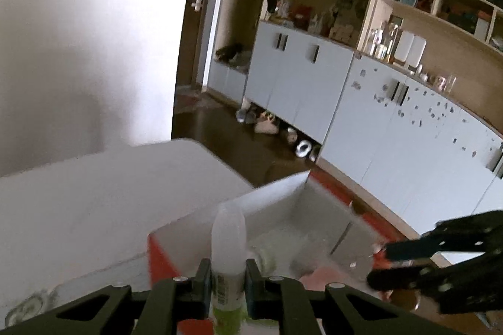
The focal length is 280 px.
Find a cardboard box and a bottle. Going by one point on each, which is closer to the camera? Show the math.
Cardboard box: pixel (299, 218), depth: about 46.7 cm
Bottle: pixel (229, 232), depth: about 11.6 cm
Compare the depths: 11.6 < 46.7
Closer: bottle
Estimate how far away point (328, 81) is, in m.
1.871
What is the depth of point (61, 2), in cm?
69.4
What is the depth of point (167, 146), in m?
0.589
